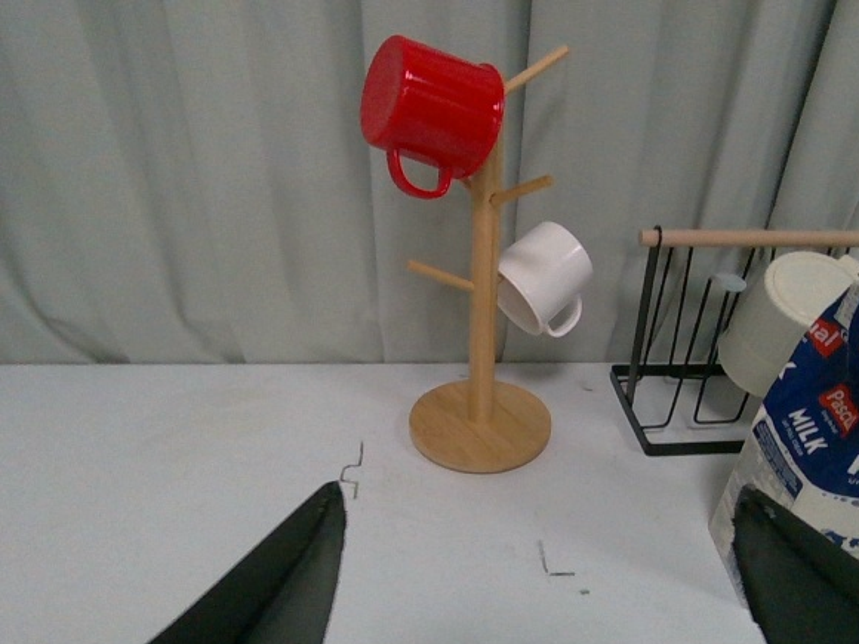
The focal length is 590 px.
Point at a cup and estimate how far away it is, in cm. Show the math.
Position in the image: (433, 104)
Endpoints: (404, 190), (448, 55)
Span in the image = √((448 − 404)² + (190 − 55)²) = 142 px
Real span ≈ 8.2 cm
Depth = focal length × real span / span in the image = 590 × 8.2 / 142 = 34.1 cm
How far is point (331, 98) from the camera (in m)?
0.46
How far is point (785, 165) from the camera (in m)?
0.53
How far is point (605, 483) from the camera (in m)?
0.48
